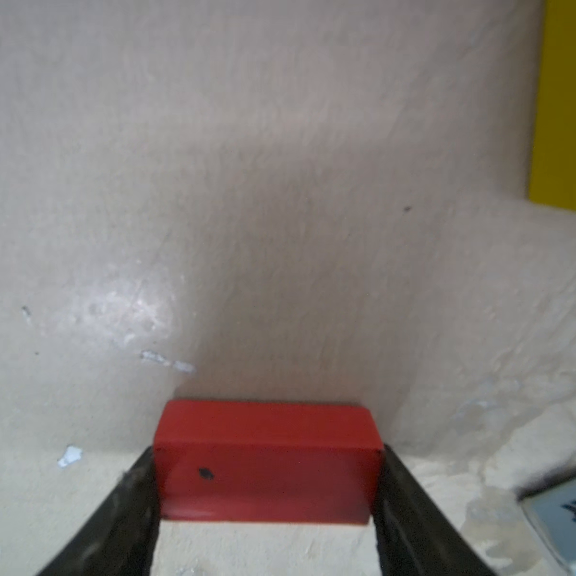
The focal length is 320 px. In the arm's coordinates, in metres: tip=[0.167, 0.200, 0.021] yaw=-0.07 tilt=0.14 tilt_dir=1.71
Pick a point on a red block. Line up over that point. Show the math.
Red block: pixel (268, 466)
Going straight down, the gripper lands at: (263, 469)
Error right in the image ≈ 0.001 m
Error up in the image ≈ 0.008 m
Image right, in the arm's axes = (cos(yaw), sin(yaw)) = (cos(-0.07), sin(-0.07)) = (0.998, -0.070)
Image up, in the arm's axes = (-sin(yaw), cos(yaw)) = (0.070, 0.998)
Move = error right × image right + error up × image up = 0.001 × (0.998, -0.070) + 0.008 × (0.070, 0.998) = (0.002, 0.008) m
Target = tip + move = (0.167, 0.200) + (0.002, 0.008) = (0.169, 0.208) m
Distance to move = √(0.002² + 0.008²) = 0.008 m
Lined up already (within 0.02 m)? 0.008 < 0.02, so yes
